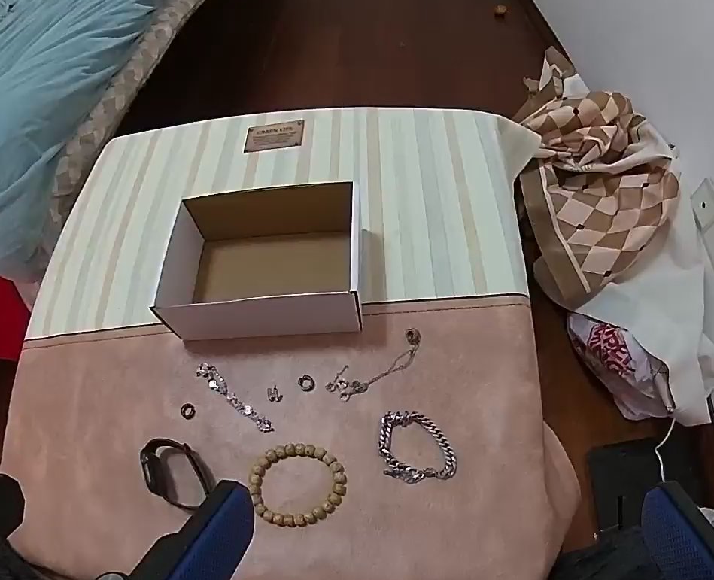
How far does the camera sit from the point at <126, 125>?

137.4 cm

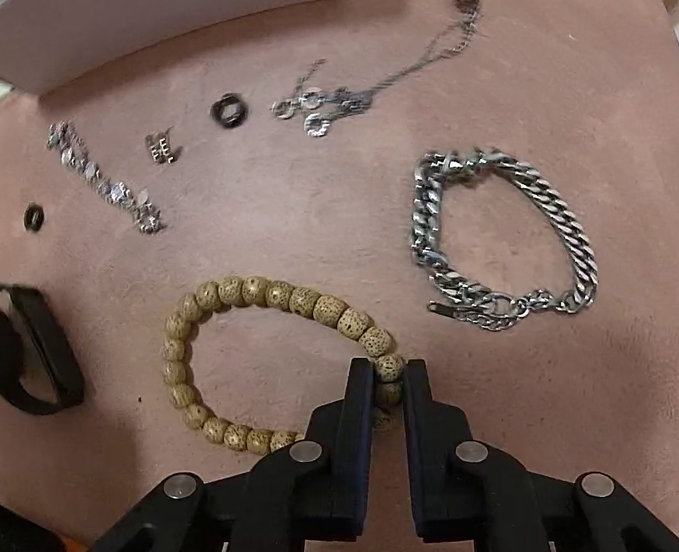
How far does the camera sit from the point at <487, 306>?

12.8 cm

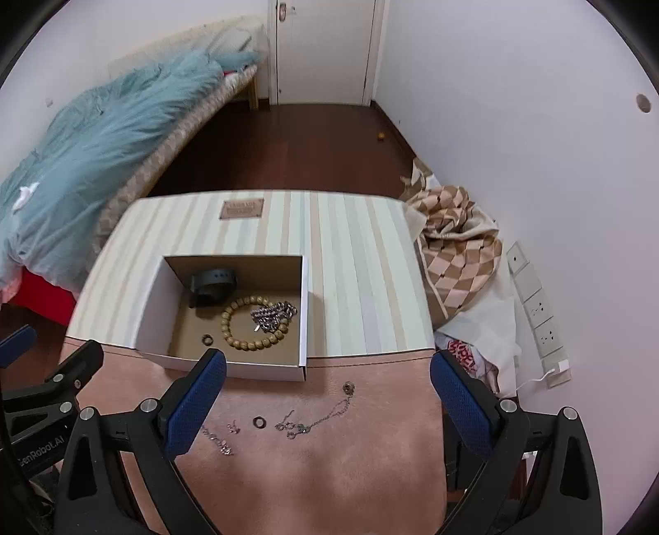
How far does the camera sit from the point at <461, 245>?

69.4 cm

